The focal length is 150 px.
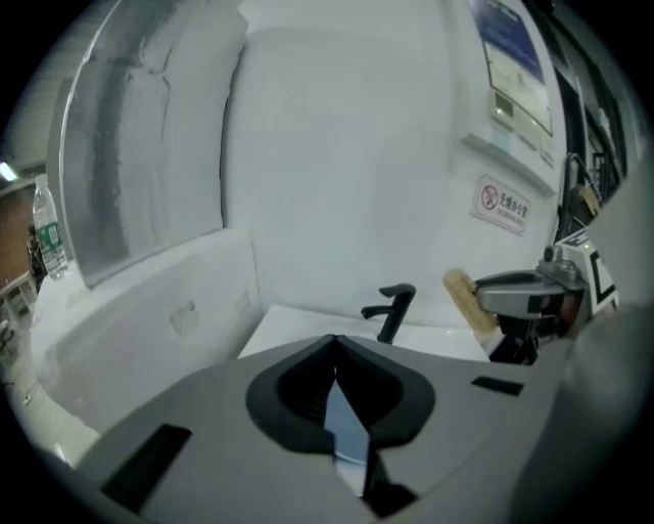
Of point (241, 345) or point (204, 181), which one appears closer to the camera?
point (204, 181)

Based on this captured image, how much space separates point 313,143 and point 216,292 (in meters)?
0.405

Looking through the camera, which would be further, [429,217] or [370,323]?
[370,323]

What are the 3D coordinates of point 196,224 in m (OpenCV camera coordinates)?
(-0.314, -0.087, 0.299)

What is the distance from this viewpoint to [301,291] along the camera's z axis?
460 mm

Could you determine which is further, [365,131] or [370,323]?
[370,323]

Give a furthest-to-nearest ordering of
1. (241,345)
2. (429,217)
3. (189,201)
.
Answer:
(241,345) → (429,217) → (189,201)

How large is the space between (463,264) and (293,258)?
0.491 meters

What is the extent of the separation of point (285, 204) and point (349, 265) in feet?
0.760

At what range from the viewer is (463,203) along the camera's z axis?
306mm

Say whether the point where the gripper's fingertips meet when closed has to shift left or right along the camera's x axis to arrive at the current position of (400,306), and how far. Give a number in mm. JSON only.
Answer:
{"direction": "right", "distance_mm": 152}

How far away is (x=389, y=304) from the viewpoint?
44.1 centimetres

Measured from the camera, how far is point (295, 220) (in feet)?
1.255

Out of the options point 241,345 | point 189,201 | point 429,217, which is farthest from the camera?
point 241,345

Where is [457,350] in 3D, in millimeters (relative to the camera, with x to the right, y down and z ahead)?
(409, 283, 361)

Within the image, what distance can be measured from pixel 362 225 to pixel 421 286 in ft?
0.814

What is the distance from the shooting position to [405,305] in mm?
315

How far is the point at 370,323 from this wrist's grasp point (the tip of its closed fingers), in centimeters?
38.4

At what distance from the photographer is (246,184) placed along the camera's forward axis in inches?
14.18

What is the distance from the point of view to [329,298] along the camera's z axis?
45.7cm

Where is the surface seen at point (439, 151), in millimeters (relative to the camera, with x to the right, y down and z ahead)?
(265, -259, 272)

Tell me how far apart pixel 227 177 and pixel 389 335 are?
0.613 m

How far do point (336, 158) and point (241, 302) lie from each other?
0.448 meters

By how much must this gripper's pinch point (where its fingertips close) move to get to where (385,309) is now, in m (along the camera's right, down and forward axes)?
(0.123, 0.056, 0.218)

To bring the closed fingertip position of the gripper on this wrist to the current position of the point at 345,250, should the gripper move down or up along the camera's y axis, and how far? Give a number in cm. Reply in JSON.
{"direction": "up", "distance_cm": 8.2}

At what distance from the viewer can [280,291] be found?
470mm

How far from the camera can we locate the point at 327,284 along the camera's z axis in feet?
1.443
